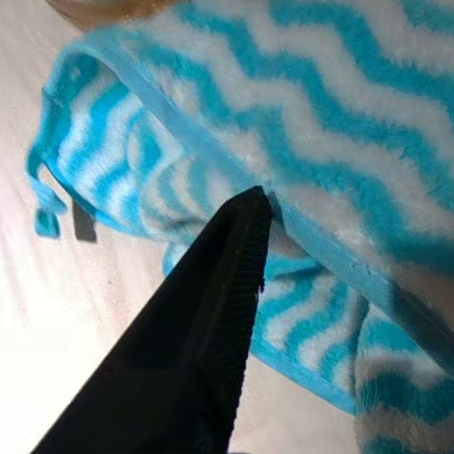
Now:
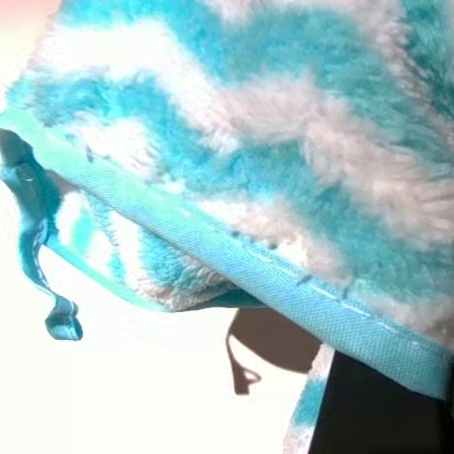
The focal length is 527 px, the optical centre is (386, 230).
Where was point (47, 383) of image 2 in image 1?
out of view
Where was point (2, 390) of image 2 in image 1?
out of view
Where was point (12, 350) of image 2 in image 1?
out of view
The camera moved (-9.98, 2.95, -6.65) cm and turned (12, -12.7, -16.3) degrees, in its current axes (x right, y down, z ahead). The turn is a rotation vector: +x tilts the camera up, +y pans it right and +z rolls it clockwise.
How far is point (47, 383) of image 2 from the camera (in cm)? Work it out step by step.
Match in image 1: out of view, so can't triangulate
Depth ≈ 29.7 cm
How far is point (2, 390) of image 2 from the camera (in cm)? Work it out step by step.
Match in image 1: out of view, so can't triangulate
Depth ≈ 29.7 cm
